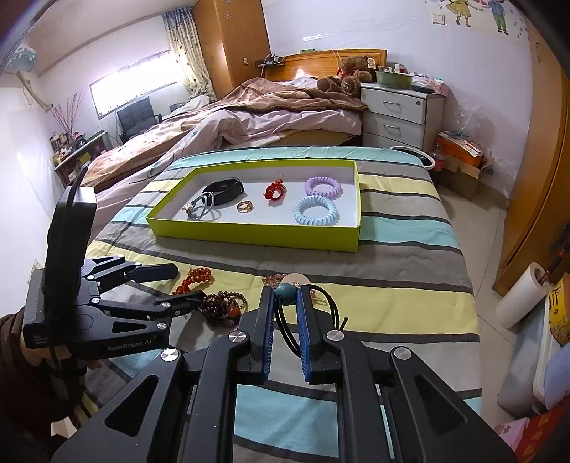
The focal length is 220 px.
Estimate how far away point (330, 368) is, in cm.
6.6
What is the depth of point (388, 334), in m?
0.150
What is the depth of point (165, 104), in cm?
215.3
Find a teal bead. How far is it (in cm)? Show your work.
Location: (288, 291)
Edge pixels: (285, 283), (285, 305)
Span in pixels = 305 − 283 = 22 px
Real span ≈ 1.3 cm
Depth = focal length × real span / span in pixels = 220 × 1.3 / 22 = 13.0 cm
